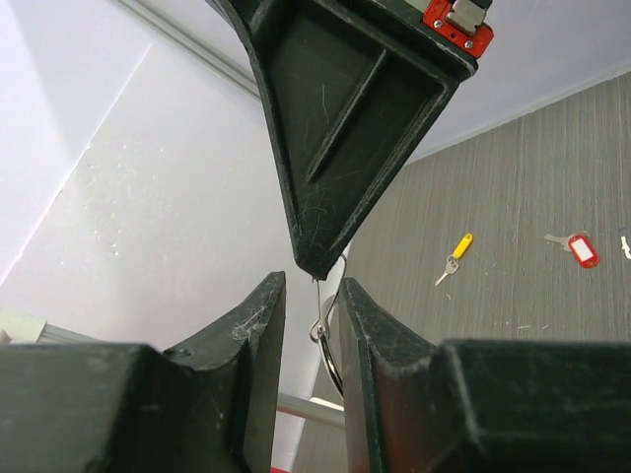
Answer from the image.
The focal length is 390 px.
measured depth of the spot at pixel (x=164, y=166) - 73.1 cm
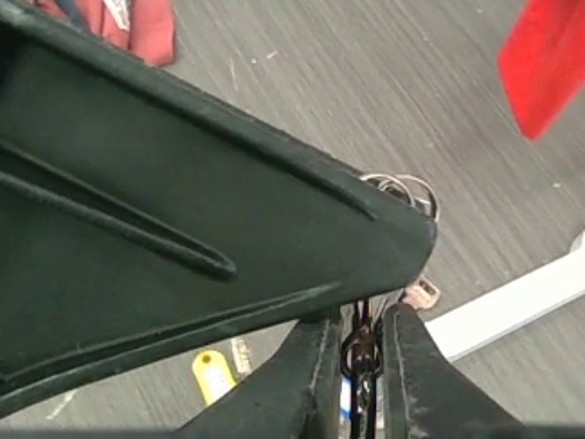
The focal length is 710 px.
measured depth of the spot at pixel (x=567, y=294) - 51.0 cm
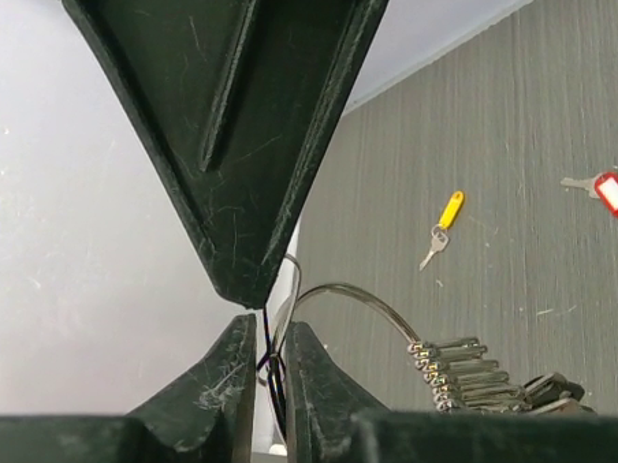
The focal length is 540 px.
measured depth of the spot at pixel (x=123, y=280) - 73.7 cm
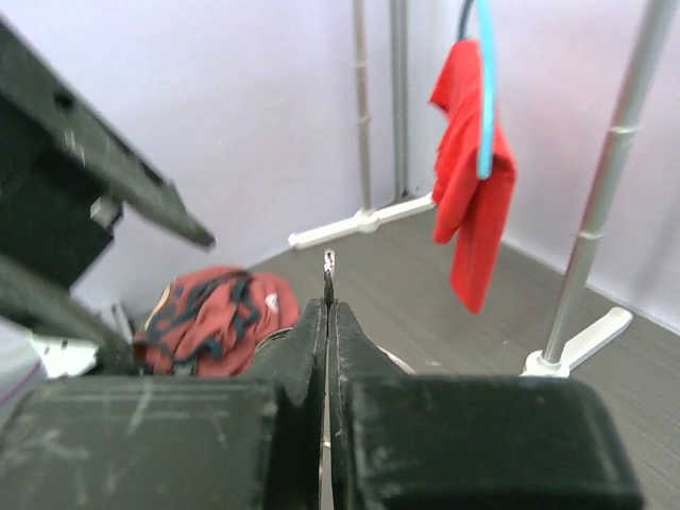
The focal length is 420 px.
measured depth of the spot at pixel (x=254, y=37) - 74.2 cm
